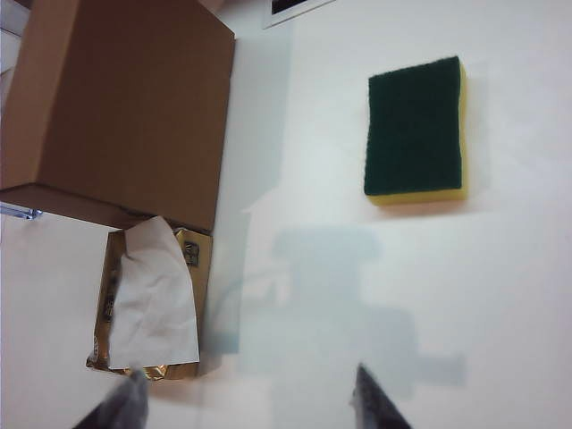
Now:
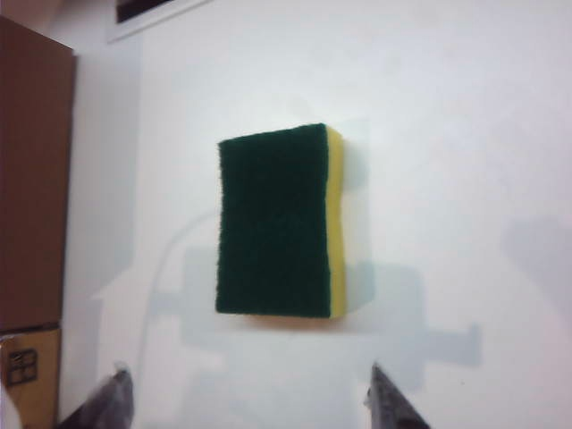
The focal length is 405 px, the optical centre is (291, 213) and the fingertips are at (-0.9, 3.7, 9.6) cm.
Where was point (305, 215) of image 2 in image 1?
[441, 121]
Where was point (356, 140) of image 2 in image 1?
[476, 77]
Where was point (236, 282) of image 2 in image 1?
[380, 174]
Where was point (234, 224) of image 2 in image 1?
[379, 135]
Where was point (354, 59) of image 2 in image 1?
[476, 20]
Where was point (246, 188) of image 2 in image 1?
[391, 107]
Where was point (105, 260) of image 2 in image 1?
[255, 183]
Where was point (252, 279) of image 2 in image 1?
[394, 169]
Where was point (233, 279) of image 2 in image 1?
[377, 172]
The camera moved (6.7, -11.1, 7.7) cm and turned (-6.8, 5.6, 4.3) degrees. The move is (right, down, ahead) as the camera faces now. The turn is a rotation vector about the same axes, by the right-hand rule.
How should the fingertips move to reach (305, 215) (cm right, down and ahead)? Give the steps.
Match in image 1: (441, 121)
Lens distortion: small
Corrected for the turn = (441, 121) rotated by (6.8, -5.6, -4.3) degrees = (393, 63)
Disparity in y = 63 - 215 = -152 px
Pixels from centre = 63 - 213 = -150 px
Depth = (focal length * move down - pixels from centre * move ahead) / disparity = (405 * (-11.1) - (-150) * 7.7) / (-152) = (-4495.5 - (-1155)) / (-152) = -3340.5 / (-152) = 22.0 cm
Right of the camera = (x - centre x) * depth / focal length = (305 - 291) * 22.0 / 405 = 0.8 cm
Down from the camera = (y - centre y) * depth / focal length = (215 - 213) * 22.0 / 405 = 0.1 cm
Offset = (right, down, depth) - fingertips = (0.8, 0.1, 22.0) - (-0.9, 3.7, 9.6) = (1.7, -3.6, 12.4) cm
If I closed now, would that point be between the fingertips? no
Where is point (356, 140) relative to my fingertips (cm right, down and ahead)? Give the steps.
Match in image 1: (476, 77)
Lens distortion: small
Corrected for the turn = (476, 77) rotated by (6.8, -5.6, -4.3) degrees = (425, 15)
Disparity in y = 15 - 140 = -125 px
Pixels from centre = 15 - 213 = -198 px
Depth = (focal length * move down - pixels from centre * move ahead) / disparity = (405 * (-11.1) - (-198) * 7.7) / (-125) = (-4495.5 - (-1524.6)) / (-125) = -2970.9 / (-125) = 23.8 cm
Right of the camera = (x - centre x) * depth / focal length = (356 - 291) * 23.8 / 405 = 3.8 cm
Down from the camera = (y - centre y) * depth / focal length = (140 - 213) * 23.8 / 405 = -4.3 cm
Offset = (right, down, depth) - fingertips = (3.8, -4.3, 23.8) - (-0.9, 3.7, 9.6) = (4.7, -8.0, 14.2) cm
If I closed now, would that point be between the fingertips? no
